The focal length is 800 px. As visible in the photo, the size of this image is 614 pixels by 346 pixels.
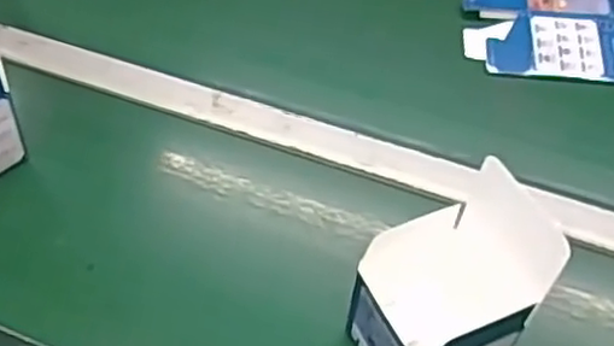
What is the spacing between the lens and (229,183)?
699 millimetres

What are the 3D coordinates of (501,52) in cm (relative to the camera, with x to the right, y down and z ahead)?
(18.6, -11.7, 78.5)

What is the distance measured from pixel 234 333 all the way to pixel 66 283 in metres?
0.148

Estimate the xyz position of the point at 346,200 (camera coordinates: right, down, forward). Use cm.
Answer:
(3.3, 2.3, 69.4)

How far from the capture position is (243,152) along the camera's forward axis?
2.337ft

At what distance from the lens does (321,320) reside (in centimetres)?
67.9

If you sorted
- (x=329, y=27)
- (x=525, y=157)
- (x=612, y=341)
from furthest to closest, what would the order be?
(x=329, y=27), (x=525, y=157), (x=612, y=341)

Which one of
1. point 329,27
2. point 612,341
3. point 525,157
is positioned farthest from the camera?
point 329,27

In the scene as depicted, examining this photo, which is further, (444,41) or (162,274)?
(444,41)

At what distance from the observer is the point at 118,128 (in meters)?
0.707

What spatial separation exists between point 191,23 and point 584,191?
0.438 meters

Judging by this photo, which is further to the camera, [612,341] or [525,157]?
[525,157]

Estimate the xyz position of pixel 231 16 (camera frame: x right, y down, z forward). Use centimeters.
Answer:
(-8.5, -17.5, 87.9)

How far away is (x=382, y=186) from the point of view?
2.311ft

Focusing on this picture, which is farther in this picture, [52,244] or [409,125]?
[409,125]

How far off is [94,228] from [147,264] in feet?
0.182

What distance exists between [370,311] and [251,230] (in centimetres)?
15.6

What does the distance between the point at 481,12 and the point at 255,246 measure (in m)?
0.340

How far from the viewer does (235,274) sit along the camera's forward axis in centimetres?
68.9

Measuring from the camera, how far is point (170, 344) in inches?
27.07

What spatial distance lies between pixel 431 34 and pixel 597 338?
0.332 metres

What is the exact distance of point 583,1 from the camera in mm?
814

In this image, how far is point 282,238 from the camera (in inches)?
26.96
